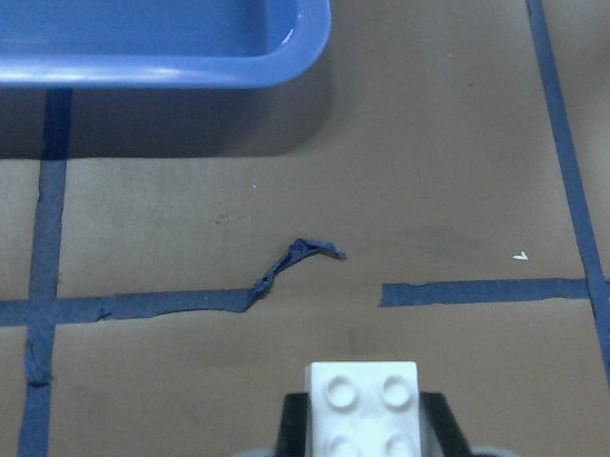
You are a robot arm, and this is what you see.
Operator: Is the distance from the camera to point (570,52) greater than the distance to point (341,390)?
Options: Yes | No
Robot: Yes
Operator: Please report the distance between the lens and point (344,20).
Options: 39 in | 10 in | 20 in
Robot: 10 in
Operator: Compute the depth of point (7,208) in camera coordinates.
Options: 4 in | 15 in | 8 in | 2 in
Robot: 8 in
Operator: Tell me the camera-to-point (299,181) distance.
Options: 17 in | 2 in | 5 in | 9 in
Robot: 9 in
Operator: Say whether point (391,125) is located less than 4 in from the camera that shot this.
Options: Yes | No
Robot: No
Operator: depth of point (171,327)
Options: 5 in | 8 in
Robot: 8 in
